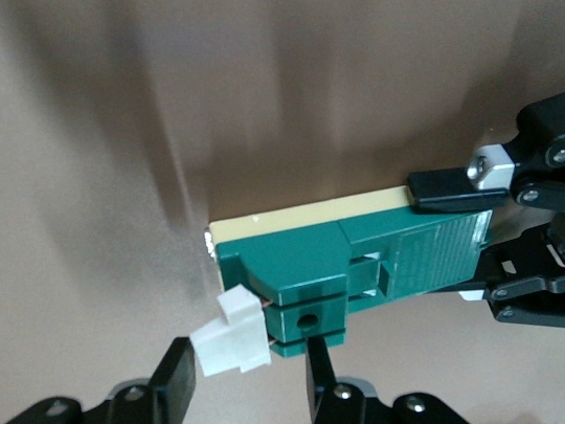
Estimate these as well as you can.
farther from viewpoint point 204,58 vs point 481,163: point 481,163
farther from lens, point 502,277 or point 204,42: point 502,277
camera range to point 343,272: 149 mm
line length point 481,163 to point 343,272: 76 mm
